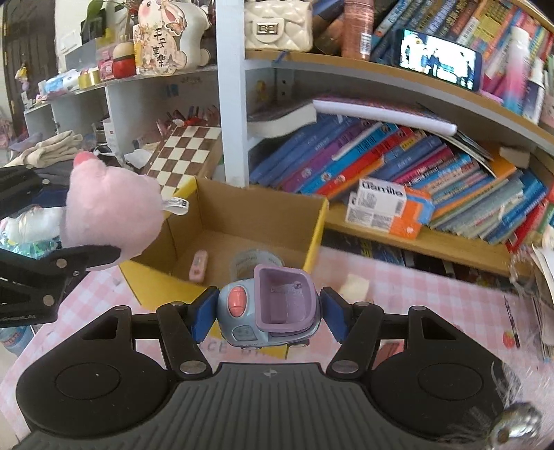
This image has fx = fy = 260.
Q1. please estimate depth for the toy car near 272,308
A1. 12.3 centimeters

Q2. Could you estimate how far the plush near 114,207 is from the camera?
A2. 14.3 centimeters

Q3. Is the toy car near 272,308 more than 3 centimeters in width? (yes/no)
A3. yes

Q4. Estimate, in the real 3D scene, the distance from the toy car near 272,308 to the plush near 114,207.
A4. 11.5 centimeters

